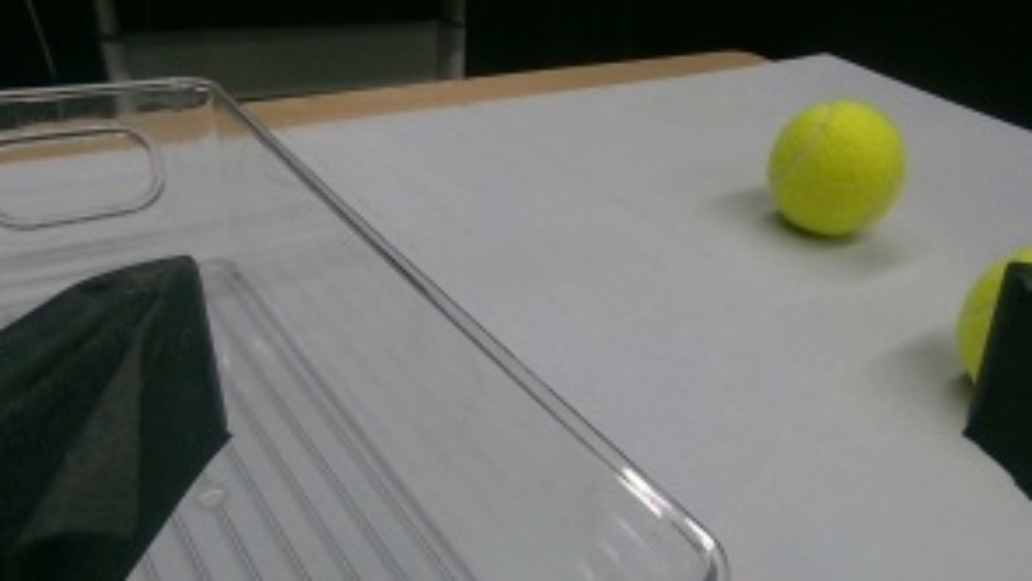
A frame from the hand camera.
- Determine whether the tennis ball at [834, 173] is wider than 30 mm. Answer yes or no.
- yes
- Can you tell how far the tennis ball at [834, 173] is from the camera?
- around 35.3 cm
